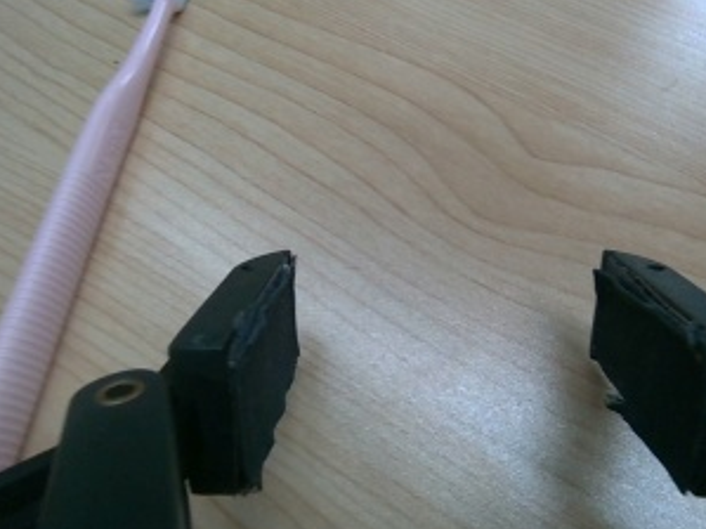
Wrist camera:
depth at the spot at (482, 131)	14.0cm
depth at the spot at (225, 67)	16.0cm
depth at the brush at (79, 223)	13.0cm
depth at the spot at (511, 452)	10.0cm
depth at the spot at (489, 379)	10.8cm
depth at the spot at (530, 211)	12.6cm
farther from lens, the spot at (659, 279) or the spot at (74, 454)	the spot at (659, 279)
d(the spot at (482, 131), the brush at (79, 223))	10.6cm
